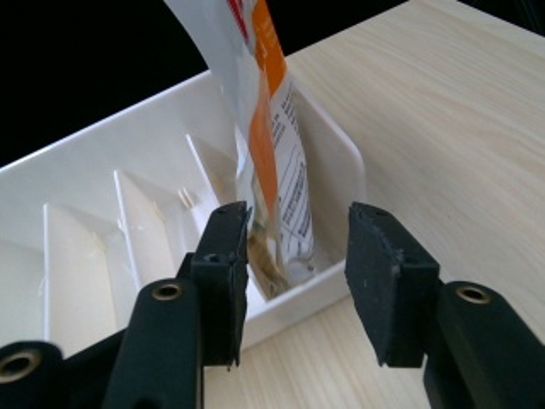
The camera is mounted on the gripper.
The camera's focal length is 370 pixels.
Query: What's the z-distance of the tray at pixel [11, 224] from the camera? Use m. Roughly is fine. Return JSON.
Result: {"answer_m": 0.24}
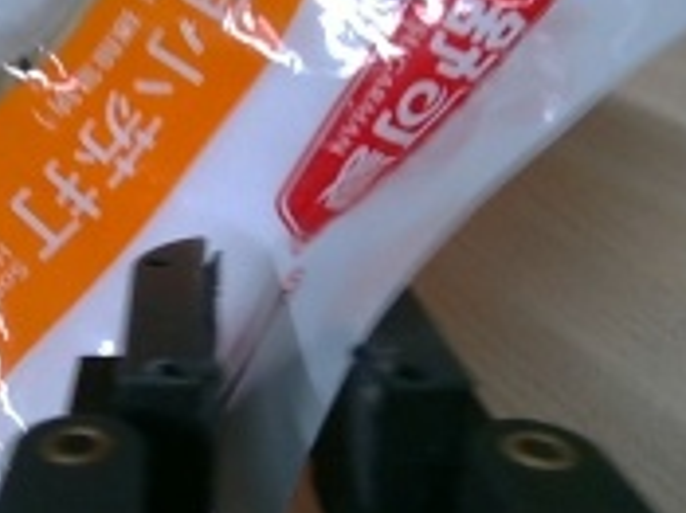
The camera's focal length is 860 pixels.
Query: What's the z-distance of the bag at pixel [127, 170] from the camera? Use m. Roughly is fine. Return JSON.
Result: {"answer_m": 0.13}
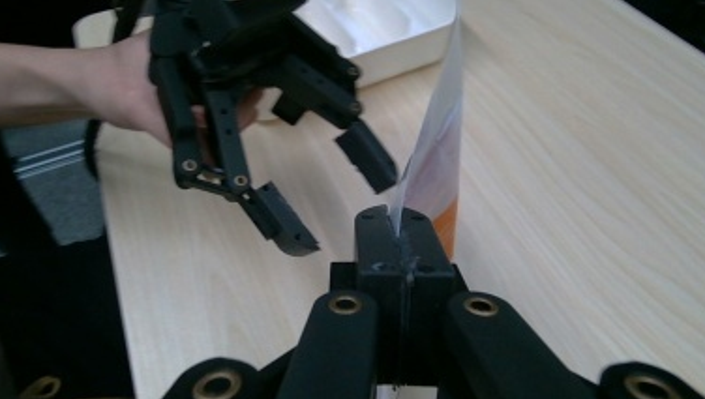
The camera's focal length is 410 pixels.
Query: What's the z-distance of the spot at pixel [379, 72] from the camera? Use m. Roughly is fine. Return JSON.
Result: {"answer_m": 0.40}
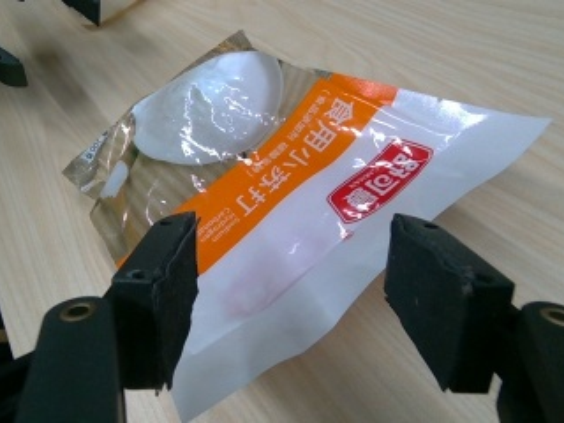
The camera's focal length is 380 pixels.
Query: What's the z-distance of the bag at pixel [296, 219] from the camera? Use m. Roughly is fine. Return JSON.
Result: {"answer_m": 0.16}
